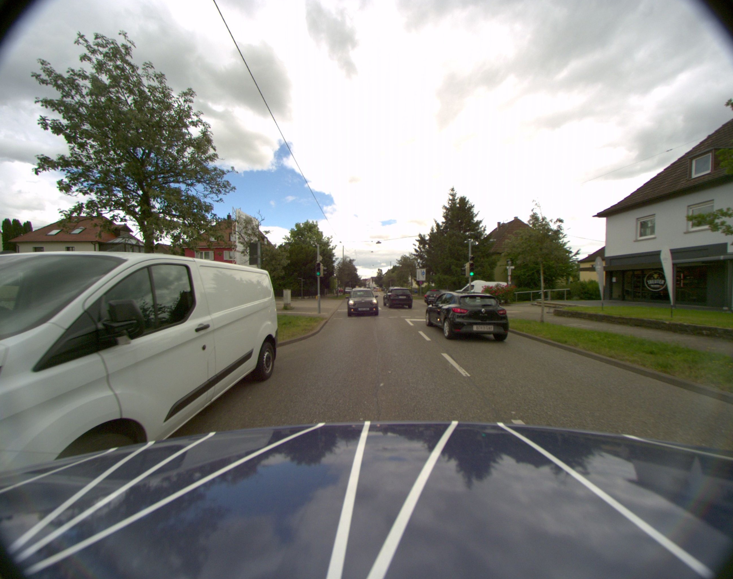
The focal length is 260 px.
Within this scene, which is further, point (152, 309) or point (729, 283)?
point (729, 283)

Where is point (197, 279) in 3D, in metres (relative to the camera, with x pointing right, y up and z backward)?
(-1.92, 0.11, -2.96)

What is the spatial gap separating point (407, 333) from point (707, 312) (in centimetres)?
1383

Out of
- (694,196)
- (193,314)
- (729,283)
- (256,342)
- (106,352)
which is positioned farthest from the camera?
(694,196)

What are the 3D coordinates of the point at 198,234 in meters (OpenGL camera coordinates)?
(-3.61, 1.18, -5.60)

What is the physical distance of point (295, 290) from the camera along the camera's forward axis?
33.2 metres

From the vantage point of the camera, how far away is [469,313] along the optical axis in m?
7.09

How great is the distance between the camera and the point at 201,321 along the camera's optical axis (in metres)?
2.85

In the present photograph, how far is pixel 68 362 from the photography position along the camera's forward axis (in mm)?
1582

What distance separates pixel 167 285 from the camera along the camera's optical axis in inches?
103

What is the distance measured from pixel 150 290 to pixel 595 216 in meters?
25.9

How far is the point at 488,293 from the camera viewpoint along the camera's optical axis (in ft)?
68.4

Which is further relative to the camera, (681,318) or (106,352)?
(681,318)

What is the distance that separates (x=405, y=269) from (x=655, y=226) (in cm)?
2614

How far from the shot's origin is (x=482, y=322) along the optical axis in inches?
274

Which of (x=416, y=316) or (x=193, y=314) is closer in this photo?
(x=193, y=314)

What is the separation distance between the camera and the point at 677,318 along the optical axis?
31.6ft

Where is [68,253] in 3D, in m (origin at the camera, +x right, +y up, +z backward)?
(-43.68, 5.25, -38.29)

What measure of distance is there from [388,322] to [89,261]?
1937 inches

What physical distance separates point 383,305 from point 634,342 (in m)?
17.0

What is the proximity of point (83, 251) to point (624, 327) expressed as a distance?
193 feet

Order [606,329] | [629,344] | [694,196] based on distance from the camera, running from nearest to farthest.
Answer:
1. [629,344]
2. [606,329]
3. [694,196]

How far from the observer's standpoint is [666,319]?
30.7ft
